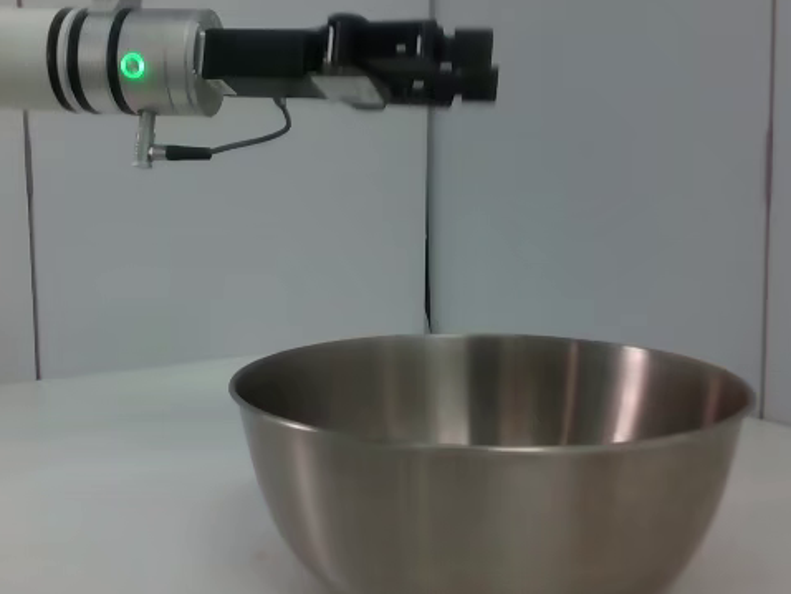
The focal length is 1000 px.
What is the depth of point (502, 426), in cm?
52.8
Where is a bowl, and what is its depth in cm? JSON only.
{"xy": [492, 480], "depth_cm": 35.3}
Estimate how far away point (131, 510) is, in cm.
55.8
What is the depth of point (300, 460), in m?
0.390
